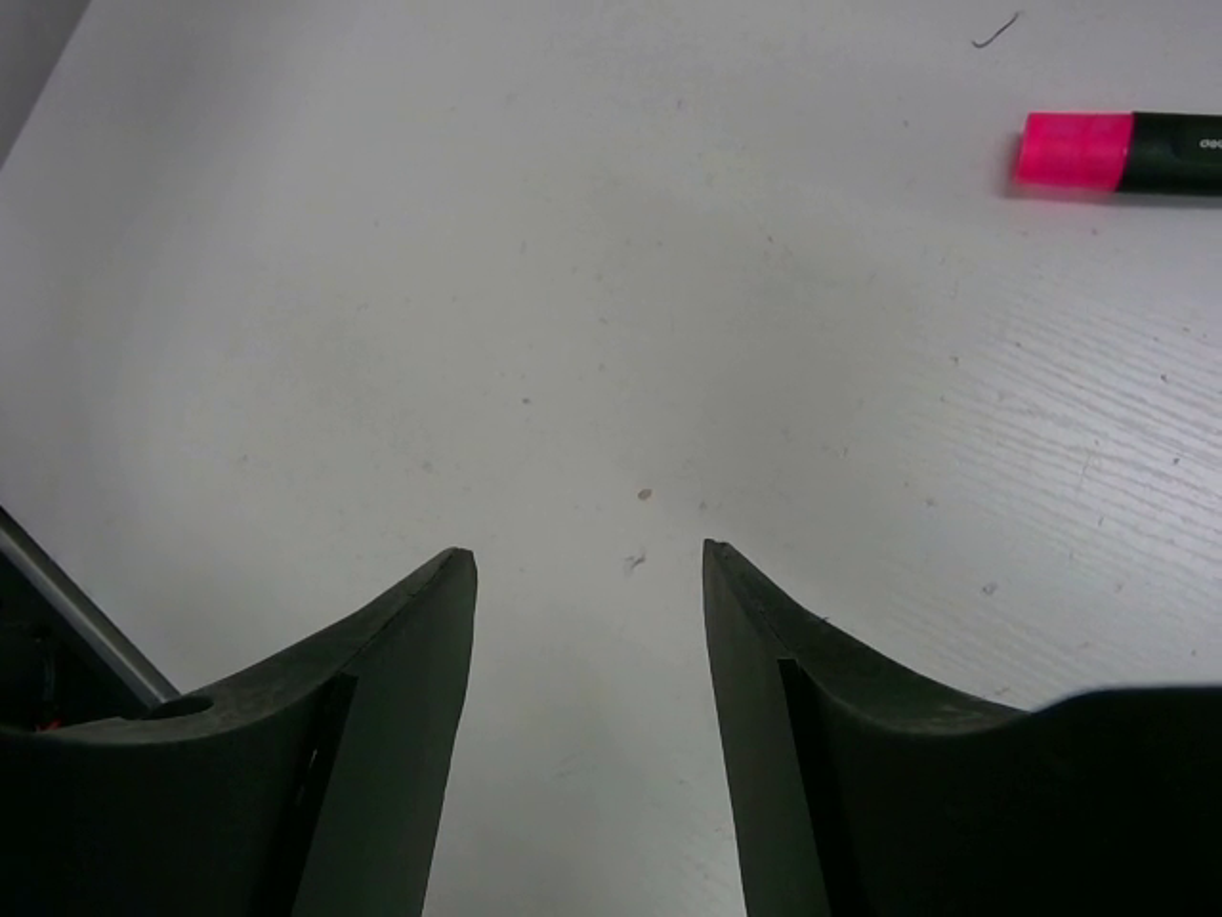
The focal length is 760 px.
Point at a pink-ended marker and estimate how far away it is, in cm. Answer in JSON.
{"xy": [1138, 151], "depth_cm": 24.6}
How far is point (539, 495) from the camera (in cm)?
32.1
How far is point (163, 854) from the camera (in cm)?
5.2
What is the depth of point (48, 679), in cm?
38.9
